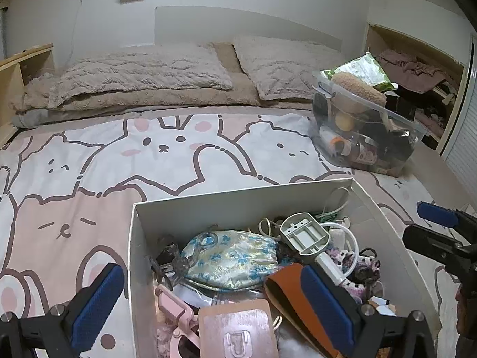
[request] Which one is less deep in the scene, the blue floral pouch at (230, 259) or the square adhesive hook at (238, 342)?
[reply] It looks like the square adhesive hook is nearer.
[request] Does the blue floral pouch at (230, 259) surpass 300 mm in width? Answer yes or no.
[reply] No.
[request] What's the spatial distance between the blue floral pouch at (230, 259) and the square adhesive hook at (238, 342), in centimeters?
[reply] Somewhere around 8 cm.
